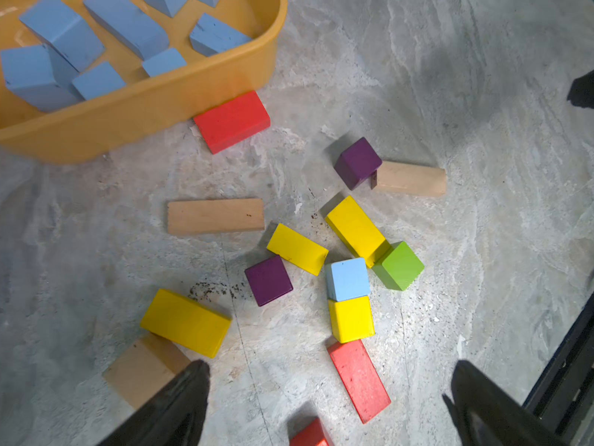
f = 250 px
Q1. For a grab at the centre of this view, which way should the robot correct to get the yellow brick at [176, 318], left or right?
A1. left

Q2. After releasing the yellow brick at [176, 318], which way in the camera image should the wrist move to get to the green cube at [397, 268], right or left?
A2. right

